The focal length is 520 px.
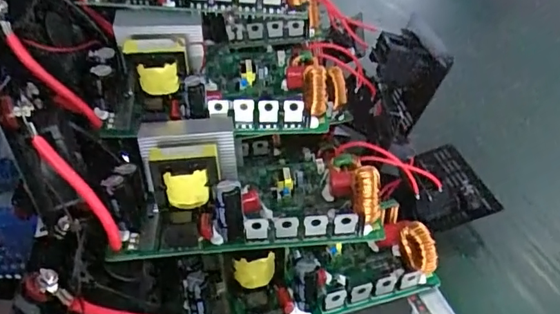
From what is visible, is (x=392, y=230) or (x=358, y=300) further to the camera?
(x=392, y=230)

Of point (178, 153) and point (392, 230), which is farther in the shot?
point (392, 230)

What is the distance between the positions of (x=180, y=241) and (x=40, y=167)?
0.327 feet

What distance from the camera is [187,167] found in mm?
353

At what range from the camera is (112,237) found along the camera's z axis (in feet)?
1.135

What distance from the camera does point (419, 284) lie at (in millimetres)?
382

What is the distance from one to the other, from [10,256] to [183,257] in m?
0.828

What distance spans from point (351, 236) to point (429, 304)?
3.56 inches

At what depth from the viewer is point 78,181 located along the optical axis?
324 millimetres

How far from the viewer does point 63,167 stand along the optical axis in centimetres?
32.1

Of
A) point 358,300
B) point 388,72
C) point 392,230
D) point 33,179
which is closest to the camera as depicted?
point 33,179

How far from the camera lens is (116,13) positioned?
0.437 m

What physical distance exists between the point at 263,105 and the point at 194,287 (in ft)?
0.478

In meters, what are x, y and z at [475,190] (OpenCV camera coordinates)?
(0.168, 0.029, 0.445)

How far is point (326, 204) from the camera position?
14.77 inches

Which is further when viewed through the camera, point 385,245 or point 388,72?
point 388,72

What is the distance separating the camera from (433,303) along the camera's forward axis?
38.4 cm

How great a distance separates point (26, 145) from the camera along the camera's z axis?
316 mm

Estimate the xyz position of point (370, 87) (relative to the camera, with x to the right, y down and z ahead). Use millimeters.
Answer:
(87, -67, 496)

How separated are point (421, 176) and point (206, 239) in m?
0.189

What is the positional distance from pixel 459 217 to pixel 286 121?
16.7 centimetres

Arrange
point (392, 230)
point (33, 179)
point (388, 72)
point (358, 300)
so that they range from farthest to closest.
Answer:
point (388, 72)
point (392, 230)
point (358, 300)
point (33, 179)

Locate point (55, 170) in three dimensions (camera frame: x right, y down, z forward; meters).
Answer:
(-0.141, 0.008, 0.322)
